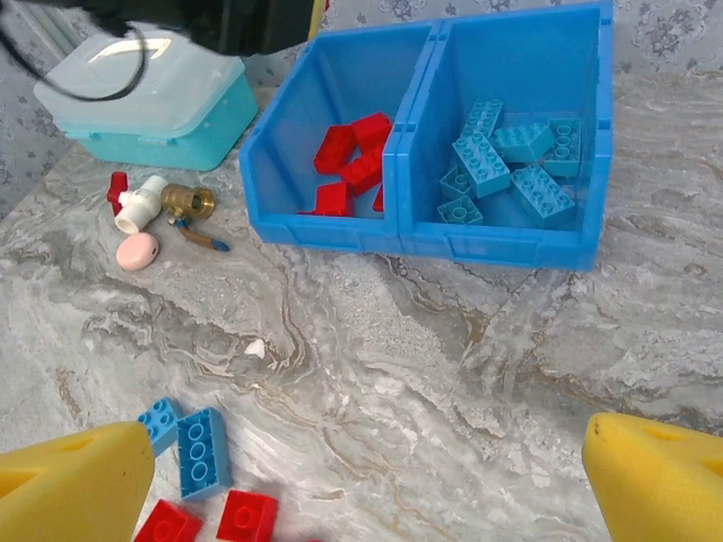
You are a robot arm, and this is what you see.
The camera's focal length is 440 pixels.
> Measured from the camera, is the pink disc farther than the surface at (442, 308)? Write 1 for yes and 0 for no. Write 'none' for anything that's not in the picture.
1
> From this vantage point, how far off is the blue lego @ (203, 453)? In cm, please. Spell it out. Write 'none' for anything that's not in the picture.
thirty-four centimetres
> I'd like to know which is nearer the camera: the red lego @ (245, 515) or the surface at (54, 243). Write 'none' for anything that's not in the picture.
the red lego @ (245, 515)
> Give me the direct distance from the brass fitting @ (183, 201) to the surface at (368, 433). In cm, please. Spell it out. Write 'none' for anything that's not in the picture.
thirty-five centimetres
